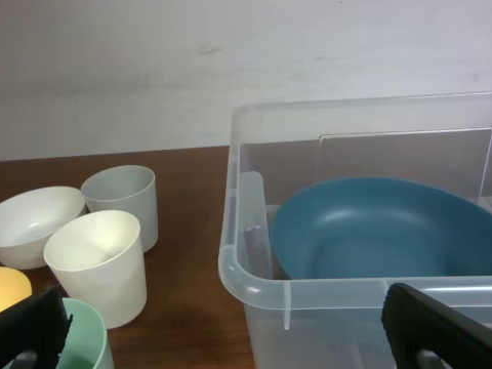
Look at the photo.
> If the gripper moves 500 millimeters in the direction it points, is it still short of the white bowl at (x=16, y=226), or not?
No.
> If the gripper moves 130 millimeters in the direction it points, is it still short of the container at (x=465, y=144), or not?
Yes.
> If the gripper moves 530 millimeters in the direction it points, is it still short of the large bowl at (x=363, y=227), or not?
No.
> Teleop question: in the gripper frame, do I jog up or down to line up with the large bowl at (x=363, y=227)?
For pointing at the large bowl at (x=363, y=227), the required vertical shift in the tool frame is down.
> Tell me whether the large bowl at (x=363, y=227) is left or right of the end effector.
Right, I think.
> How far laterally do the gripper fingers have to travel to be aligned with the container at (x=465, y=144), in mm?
I'd say 265 millimeters to the right.
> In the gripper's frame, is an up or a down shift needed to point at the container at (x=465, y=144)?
To aim directly at the container at (x=465, y=144), the end effector must shift, in its own frame, down.
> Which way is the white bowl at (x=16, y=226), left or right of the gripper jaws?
Going by the photo, left.
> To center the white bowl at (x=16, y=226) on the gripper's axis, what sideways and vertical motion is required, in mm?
It's 261 millimeters to the left and 152 millimeters down in the gripper's frame.
